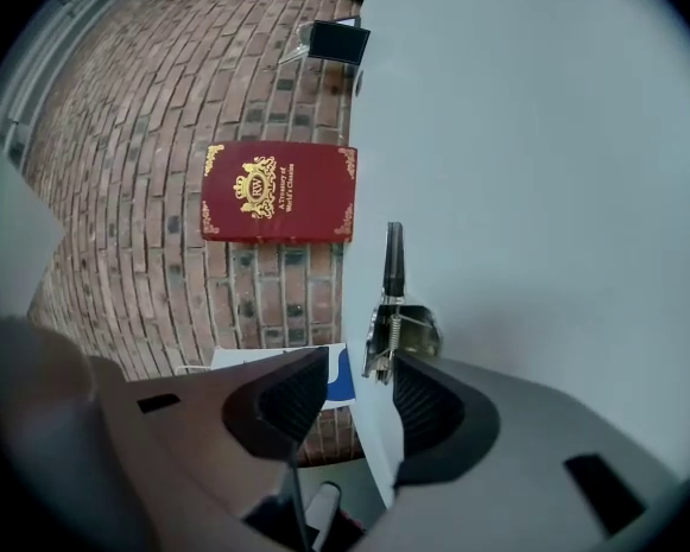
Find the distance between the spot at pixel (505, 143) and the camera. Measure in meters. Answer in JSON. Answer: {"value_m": 0.052}
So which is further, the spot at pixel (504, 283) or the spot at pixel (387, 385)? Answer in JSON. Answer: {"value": "spot at pixel (387, 385)"}
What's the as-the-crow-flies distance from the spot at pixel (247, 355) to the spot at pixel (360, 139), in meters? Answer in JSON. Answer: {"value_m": 0.454}
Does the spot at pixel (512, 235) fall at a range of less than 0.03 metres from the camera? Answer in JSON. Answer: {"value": false}
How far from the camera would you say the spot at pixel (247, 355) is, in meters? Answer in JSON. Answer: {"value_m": 0.323}
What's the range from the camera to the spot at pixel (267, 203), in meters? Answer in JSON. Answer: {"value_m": 0.272}
